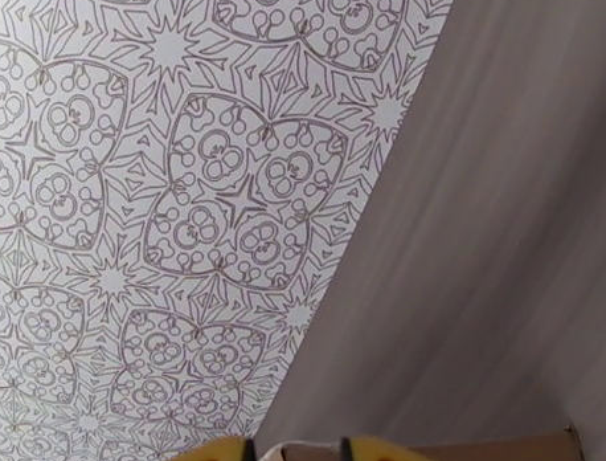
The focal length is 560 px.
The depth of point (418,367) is 392 mm.
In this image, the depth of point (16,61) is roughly 415 mm.
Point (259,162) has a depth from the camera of 510 mm.
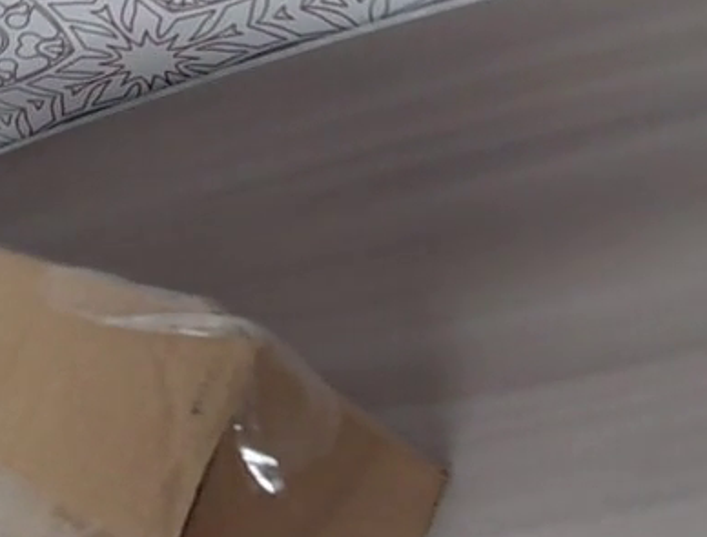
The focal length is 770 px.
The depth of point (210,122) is 382 mm.
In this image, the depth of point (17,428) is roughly 149 mm.
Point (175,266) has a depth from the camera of 356 mm.
